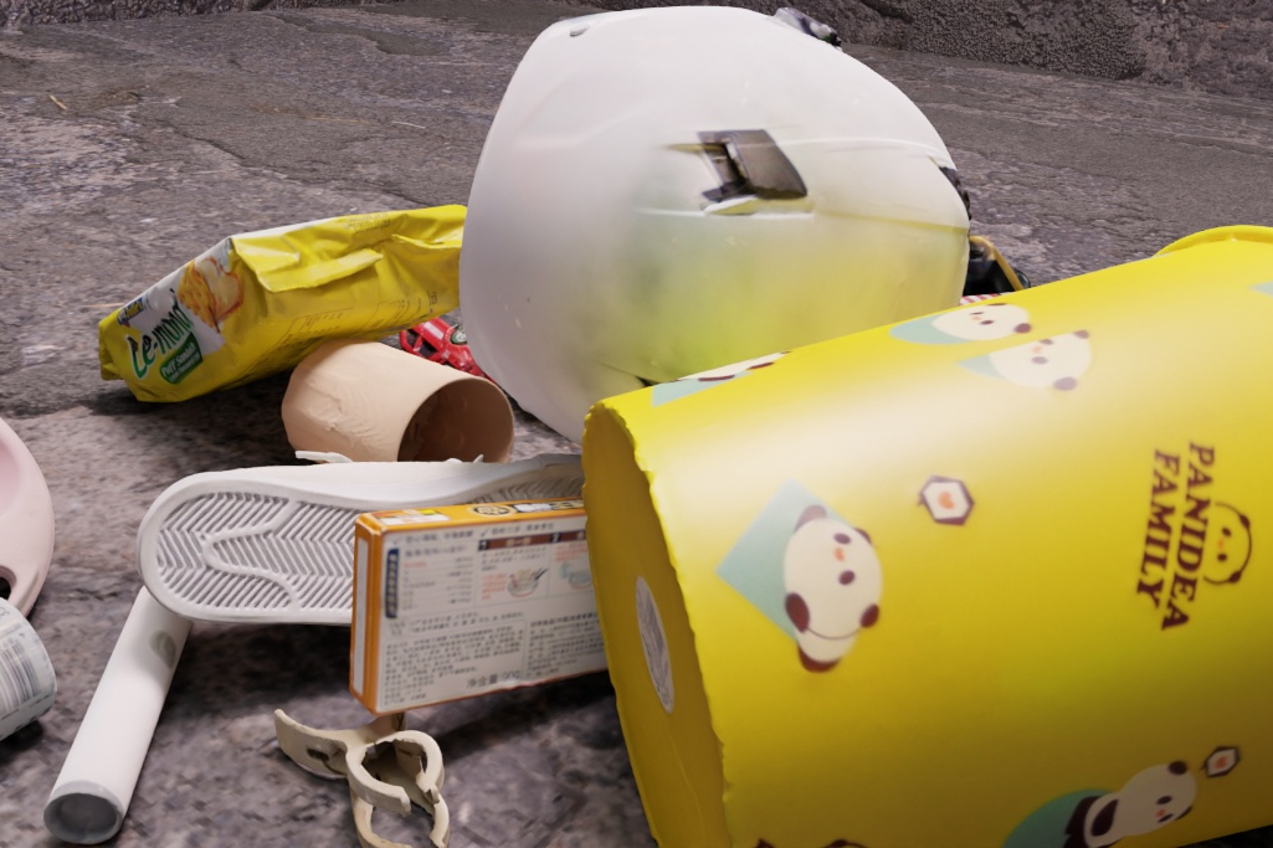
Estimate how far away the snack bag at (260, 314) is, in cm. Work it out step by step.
Edges: (99, 352), (461, 240)
Real size ≈ 23.5 cm
Size in pixels = √((461 − 99)² + (352 − 240)²) = 379 px
Focal length ≈ 1140 px
Depth = focal length × real size / size in pixels = 1140 × 23.5 / 379 = 70.7 cm
